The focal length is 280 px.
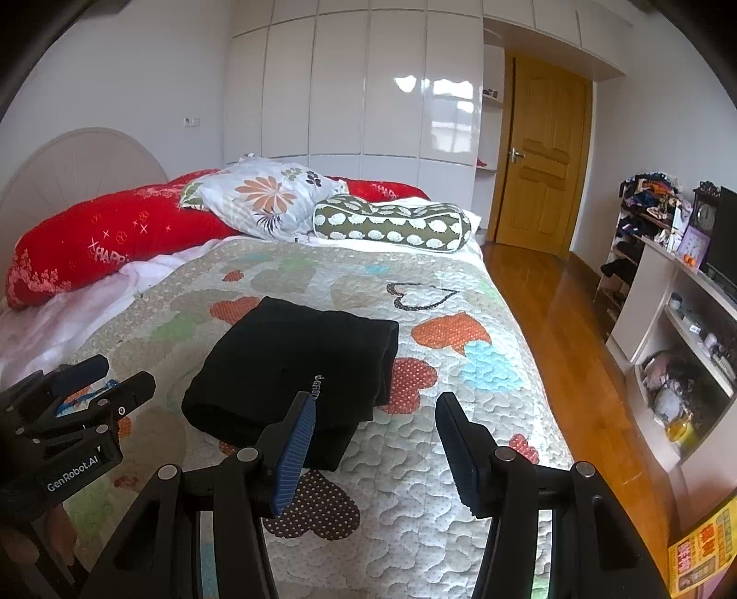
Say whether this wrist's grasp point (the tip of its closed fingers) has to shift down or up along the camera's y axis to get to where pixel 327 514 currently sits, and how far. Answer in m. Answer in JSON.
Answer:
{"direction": "down", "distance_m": 0.115}

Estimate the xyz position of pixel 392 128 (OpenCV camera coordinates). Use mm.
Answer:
(161, -1451, 1708)

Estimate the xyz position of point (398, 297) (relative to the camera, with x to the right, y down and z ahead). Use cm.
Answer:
(4.7, -4.9, 47.5)

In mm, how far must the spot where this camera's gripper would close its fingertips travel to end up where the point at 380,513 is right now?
132

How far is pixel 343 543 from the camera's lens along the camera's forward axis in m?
0.170

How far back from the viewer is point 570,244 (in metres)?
2.427

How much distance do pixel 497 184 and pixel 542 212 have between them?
21.82 inches

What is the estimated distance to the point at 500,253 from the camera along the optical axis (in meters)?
2.378

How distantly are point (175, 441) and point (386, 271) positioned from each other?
48.2 cm

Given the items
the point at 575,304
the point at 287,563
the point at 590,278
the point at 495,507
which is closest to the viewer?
the point at 495,507

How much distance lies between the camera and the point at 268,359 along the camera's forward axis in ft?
0.926

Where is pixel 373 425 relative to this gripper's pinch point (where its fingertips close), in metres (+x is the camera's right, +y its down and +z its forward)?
(0.002, 0.061, 0.142)

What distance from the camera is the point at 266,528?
0.571 feet

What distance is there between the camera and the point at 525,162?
6.826 feet

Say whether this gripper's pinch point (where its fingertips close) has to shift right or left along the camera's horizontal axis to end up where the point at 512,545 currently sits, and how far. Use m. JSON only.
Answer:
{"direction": "right", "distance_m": 0.030}

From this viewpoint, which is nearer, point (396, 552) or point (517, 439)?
point (396, 552)

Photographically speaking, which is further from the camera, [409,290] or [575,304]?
[575,304]

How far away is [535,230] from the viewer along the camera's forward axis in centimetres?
244.1

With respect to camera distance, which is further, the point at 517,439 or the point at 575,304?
the point at 575,304

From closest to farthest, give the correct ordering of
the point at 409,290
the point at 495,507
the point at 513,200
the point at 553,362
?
the point at 495,507 < the point at 409,290 < the point at 553,362 < the point at 513,200

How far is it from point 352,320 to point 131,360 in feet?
1.141

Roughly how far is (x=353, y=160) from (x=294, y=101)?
2.394ft

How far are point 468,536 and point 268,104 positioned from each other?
2622mm

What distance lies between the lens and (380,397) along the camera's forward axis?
262 mm

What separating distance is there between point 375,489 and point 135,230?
87.0 cm

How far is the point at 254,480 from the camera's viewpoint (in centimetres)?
6.8

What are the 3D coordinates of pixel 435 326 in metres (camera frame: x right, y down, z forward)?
(0.093, -0.001, 0.397)
